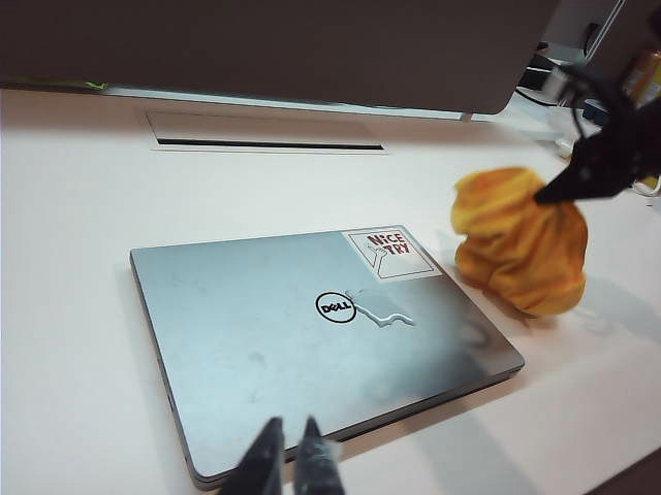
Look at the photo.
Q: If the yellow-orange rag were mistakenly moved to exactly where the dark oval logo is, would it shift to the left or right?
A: left
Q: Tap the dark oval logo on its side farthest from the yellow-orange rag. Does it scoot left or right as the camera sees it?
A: right
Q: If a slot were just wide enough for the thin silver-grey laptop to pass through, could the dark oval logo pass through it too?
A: yes
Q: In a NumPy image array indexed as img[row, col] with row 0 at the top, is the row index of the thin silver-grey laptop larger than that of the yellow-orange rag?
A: yes
